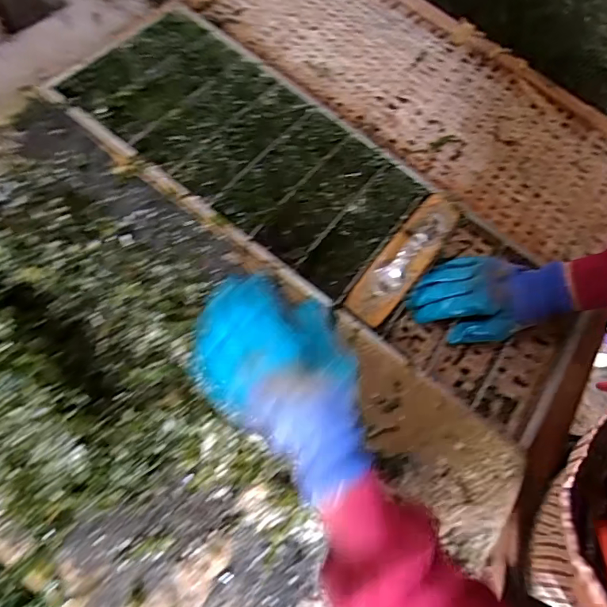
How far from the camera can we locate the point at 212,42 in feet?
2.046

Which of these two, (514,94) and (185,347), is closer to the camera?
(185,347)

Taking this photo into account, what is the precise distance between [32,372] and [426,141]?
22.49 inches

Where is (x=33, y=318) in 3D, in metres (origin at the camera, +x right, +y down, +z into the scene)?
(-0.254, 0.014, 0.412)

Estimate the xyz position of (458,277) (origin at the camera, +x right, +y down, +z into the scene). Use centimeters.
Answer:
(18.6, -3.1, 53.2)

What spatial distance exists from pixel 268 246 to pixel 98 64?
13.44 inches

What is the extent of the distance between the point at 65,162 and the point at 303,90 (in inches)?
13.21

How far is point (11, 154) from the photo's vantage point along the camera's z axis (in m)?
0.497

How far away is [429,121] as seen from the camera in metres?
0.657

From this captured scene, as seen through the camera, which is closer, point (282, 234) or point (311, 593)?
point (311, 593)

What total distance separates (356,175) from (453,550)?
0.441m

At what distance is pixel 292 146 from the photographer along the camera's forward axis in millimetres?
584

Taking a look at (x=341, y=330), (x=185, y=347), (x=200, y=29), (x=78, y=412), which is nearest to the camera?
(x=78, y=412)

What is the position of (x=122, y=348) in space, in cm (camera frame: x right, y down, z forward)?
(-17.7, 4.4, 42.9)

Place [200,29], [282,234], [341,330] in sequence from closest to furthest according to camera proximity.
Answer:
[341,330] → [282,234] → [200,29]

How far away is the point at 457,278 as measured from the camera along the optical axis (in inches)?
20.92

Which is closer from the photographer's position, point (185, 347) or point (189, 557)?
point (189, 557)

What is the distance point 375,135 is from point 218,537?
53.2cm

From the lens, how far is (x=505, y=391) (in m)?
0.533

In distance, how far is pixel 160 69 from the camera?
23.25 inches

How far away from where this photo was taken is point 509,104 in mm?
711

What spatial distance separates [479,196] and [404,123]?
0.496 feet

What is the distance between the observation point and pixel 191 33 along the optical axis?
63.0cm
